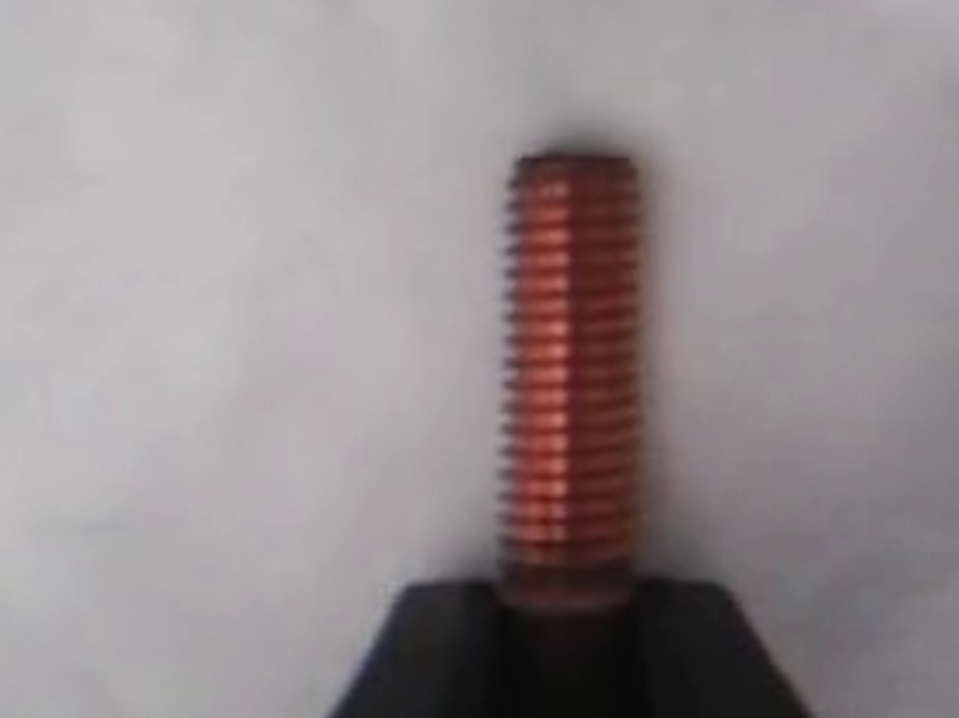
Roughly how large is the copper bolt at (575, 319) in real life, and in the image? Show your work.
Real size ≈ 2.8 cm
Endpoints: (569, 580), (579, 153)
Size in pixels = √((579 − 569)² + (580 − 153)²) = 427 px
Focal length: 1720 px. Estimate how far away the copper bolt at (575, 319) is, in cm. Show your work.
Distance = focal length × real size / size in pixels = 1720 × 2.8 / 427 = 11.3 cm
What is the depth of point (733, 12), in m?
0.114
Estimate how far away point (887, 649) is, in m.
0.120
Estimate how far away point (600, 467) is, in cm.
11.2
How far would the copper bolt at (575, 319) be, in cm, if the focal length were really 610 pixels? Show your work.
Distance = focal length × real size / size in pixels = 610 × 2.8 / 427 = 4.0 cm
